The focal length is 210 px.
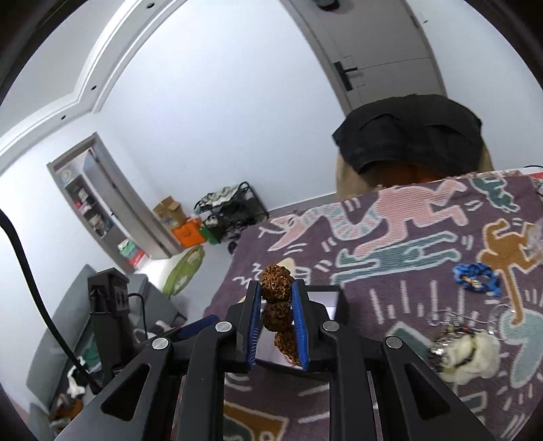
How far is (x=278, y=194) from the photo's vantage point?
1.95m

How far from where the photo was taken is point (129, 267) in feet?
9.67

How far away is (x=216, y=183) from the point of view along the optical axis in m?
2.02

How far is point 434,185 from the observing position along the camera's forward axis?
32.5 centimetres

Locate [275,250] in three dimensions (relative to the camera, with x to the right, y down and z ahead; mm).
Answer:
(1, 38, 469)

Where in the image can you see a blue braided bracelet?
(474, 276)

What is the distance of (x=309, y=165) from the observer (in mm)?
1677

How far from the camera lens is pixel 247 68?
121.2cm

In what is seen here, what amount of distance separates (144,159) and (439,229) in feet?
8.67

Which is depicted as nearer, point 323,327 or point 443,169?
point 323,327

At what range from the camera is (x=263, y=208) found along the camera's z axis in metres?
2.07

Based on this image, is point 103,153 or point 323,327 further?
point 103,153

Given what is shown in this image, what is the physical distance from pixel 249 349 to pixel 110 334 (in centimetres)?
12.5

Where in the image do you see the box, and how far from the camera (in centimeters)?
(331,299), 23.9 centimeters

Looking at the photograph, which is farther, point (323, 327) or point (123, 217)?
point (123, 217)

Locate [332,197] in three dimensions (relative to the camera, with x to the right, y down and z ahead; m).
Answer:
(0.520, -0.327, 1.813)

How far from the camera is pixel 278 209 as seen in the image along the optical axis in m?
2.08

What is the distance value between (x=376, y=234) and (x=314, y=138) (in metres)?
1.38

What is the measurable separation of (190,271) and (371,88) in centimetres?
241.0

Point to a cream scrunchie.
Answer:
[472,353]
